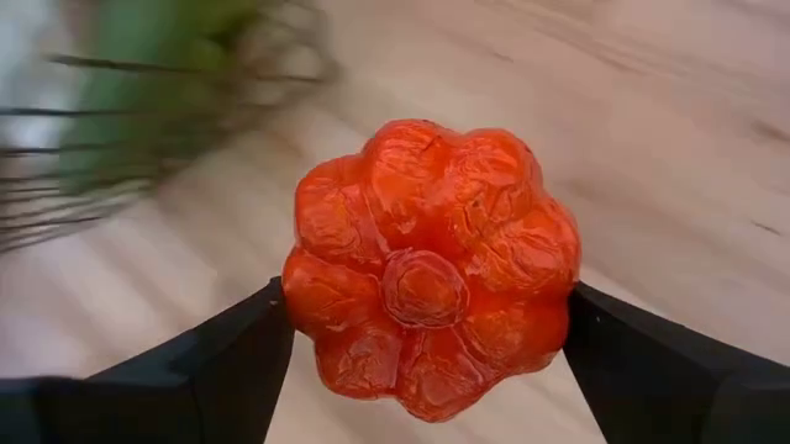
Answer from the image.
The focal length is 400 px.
Centering the claw on the ribbed red-orange tomato means moving it 0.3 cm left and 1.7 cm up.
